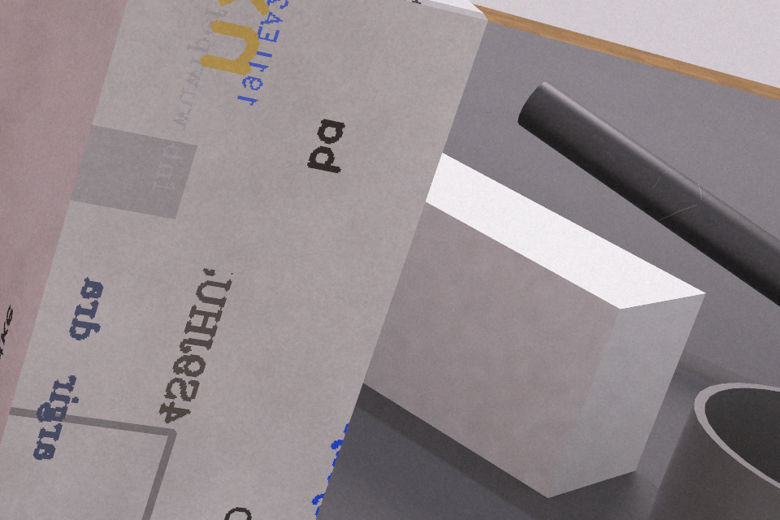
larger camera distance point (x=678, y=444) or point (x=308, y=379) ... point (x=678, y=444)
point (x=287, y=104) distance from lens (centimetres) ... 33
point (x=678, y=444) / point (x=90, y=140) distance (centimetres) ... 27
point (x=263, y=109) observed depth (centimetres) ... 33
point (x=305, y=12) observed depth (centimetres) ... 32
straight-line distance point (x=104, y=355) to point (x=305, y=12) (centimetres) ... 6
